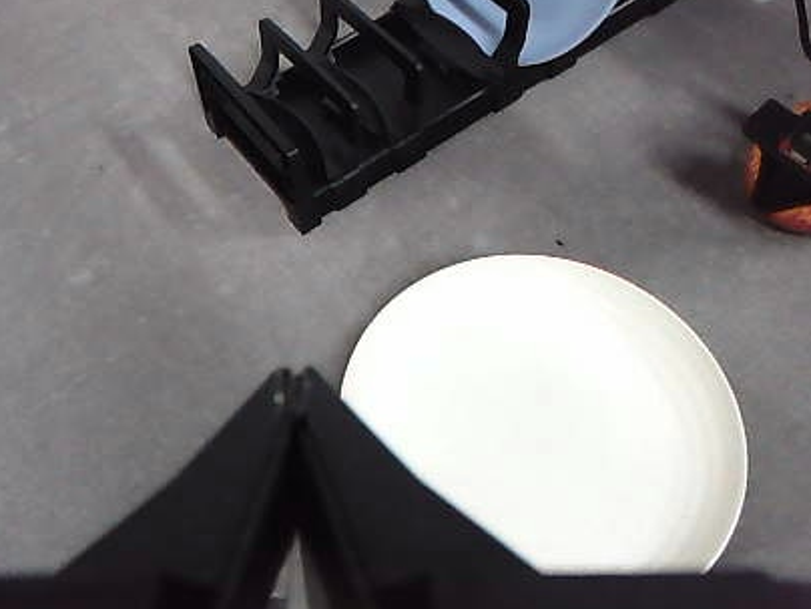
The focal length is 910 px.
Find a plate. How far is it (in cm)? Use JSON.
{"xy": [553, 402], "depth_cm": 49.3}
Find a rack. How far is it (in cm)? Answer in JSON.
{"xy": [330, 127], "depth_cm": 61.0}
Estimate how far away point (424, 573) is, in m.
0.077
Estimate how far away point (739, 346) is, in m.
0.506
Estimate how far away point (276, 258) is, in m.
0.578
